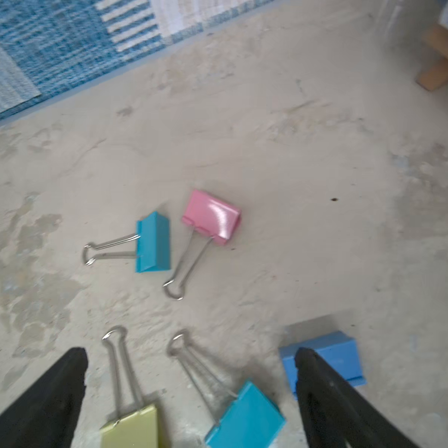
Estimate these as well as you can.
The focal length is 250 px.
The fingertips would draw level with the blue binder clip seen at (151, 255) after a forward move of 0.134 metres.
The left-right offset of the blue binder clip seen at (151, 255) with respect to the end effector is 0.038 metres to the left.
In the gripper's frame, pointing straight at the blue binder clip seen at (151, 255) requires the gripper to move down.
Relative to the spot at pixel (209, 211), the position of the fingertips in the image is lower.
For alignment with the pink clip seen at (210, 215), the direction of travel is right.
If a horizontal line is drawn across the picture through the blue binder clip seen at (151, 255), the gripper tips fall below it.
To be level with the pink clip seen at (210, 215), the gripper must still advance 0.151 metres.
